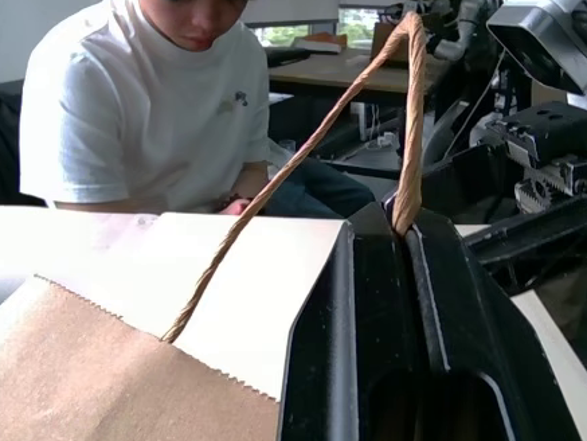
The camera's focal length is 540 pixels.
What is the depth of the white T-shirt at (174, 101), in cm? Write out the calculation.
True size ≈ 39.3 cm
Endpoints: (25, 87), (267, 111)
Size in pixels = sqrt((267 - 25)^2 + (111 - 87)^2) = 243 px
Depth = focal length * true size / size in pixels = 540 * 39.3 / 243 = 87.3 cm
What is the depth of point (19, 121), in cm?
88.5
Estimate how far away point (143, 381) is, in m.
0.12
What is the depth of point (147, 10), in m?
0.77
